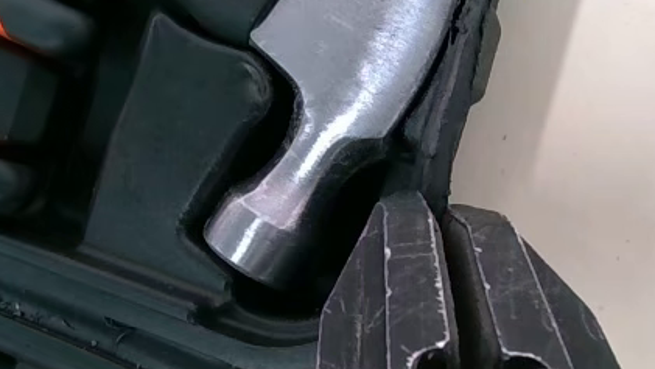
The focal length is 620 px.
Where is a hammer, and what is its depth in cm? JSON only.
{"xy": [352, 47], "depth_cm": 11.2}
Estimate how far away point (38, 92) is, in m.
0.13
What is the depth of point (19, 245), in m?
0.12
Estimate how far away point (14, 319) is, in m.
0.12
